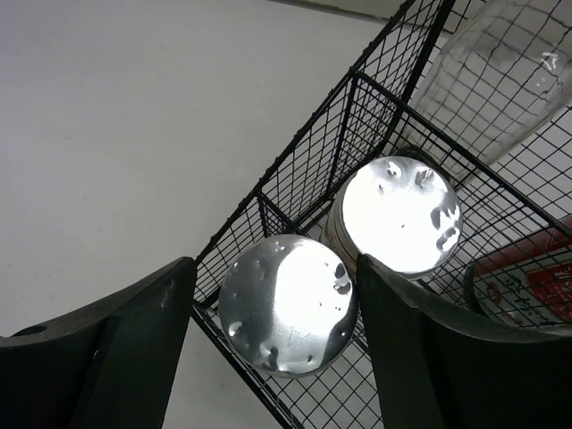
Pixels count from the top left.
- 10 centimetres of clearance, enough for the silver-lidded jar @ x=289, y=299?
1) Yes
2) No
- 1
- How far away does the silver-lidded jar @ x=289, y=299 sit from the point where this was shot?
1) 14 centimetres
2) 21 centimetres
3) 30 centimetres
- 1
